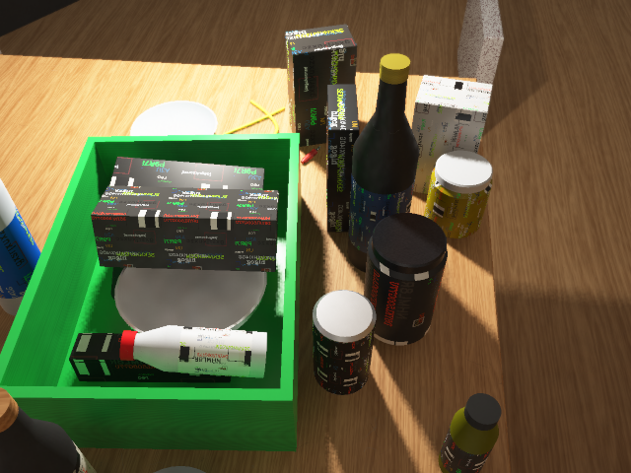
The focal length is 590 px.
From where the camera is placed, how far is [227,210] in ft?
2.190

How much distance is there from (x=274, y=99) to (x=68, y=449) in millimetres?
738

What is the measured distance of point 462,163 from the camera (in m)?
0.799

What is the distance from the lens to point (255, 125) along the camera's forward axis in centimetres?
102.5

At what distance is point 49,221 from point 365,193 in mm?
495

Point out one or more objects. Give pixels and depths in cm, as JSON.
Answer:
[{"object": "bottle", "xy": [198, 350], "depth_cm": 58.1}, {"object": "box", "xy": [340, 153], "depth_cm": 74.6}]

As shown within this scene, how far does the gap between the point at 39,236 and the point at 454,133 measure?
61.5 cm

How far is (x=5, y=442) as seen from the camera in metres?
0.444

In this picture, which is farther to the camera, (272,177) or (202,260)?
(272,177)

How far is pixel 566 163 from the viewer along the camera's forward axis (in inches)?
83.18

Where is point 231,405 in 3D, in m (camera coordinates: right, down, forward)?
(-0.081, 0.162, 0.560)

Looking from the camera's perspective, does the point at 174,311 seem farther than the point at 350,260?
No

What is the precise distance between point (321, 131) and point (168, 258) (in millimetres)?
397

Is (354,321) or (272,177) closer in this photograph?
(354,321)

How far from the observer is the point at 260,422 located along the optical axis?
58.7 centimetres

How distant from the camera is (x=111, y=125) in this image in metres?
1.031

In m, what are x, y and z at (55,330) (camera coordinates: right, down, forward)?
(-0.310, 0.112, 0.685)

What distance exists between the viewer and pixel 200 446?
0.635 m
